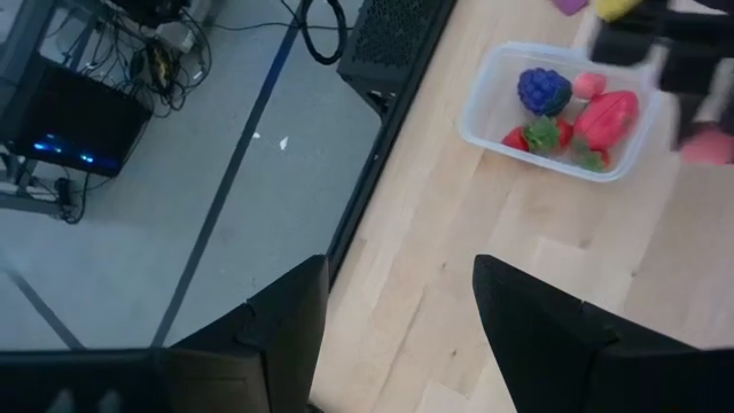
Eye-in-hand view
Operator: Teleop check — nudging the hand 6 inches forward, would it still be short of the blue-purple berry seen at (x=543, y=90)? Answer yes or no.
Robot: Yes
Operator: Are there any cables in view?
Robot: Yes, there are.
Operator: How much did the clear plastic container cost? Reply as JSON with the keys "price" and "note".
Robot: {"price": null, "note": "The price can't be told from the photo."}
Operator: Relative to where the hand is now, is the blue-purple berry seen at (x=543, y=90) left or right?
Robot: Right
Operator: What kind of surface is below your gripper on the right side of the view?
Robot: A light wooden tabletop
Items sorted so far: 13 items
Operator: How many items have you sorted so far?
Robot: 13 items
